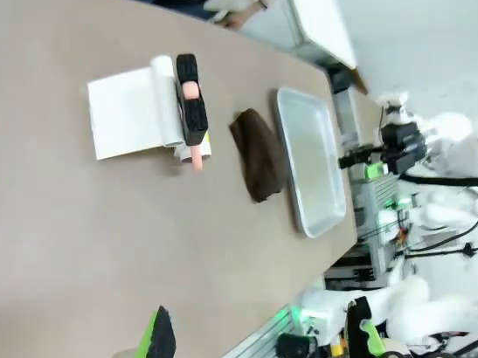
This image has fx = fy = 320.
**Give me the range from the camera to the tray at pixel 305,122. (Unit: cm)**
Close to 81.7 centimeters.

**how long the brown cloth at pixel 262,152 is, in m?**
About 0.164 meters, I think.

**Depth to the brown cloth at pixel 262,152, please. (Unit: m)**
Approximately 0.578 meters.

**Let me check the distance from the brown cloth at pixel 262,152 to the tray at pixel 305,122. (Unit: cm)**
approx 30.6 centimeters

